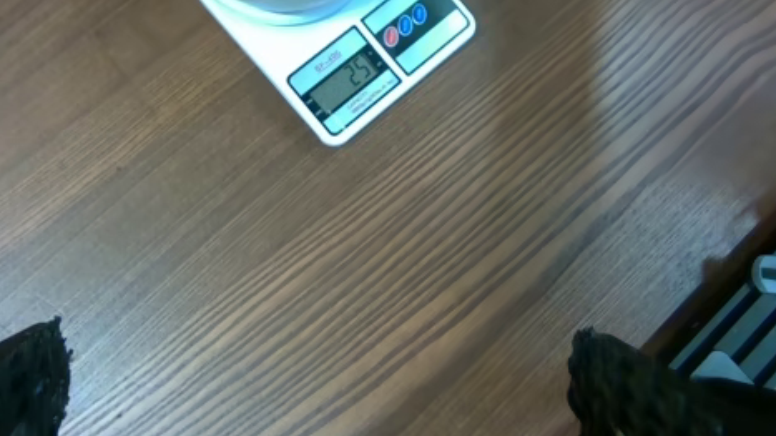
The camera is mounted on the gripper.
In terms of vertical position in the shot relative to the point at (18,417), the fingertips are further up.
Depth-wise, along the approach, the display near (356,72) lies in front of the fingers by 314 millimeters.
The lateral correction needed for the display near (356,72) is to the right.
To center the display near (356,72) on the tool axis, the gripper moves 18 millimeters right and 41 millimeters down.
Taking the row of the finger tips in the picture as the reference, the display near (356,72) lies above it.
